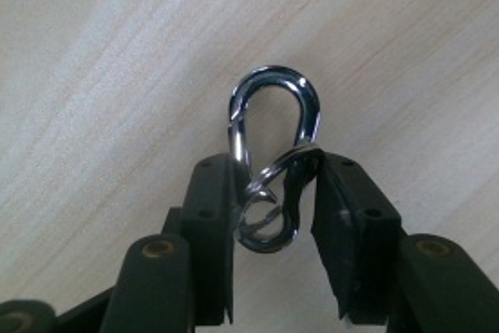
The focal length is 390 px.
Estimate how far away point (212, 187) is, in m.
0.086
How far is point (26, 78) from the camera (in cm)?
11.3
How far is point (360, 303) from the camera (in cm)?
7.9
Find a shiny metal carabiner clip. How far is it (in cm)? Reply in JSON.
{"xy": [297, 163], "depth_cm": 9.8}
